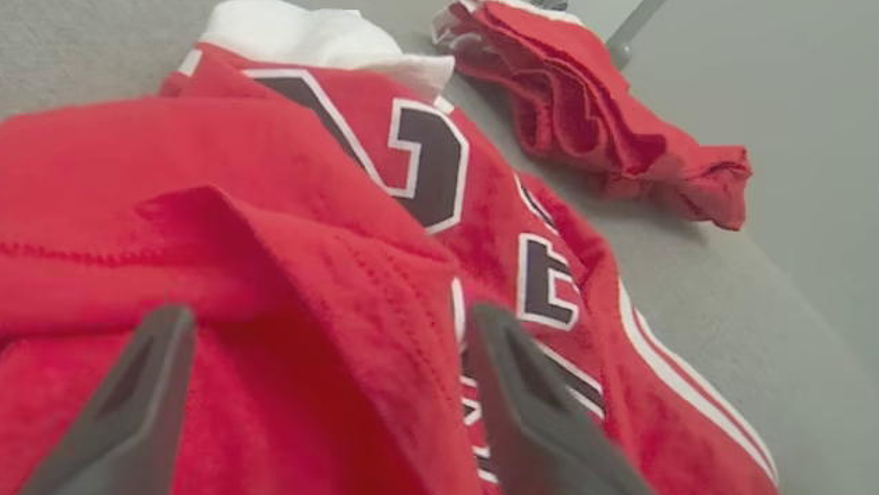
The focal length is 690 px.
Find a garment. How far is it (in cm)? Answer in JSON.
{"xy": [525, 46], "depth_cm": 34.2}
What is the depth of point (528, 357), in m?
0.089
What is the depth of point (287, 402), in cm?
12.8
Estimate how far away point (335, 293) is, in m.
0.118
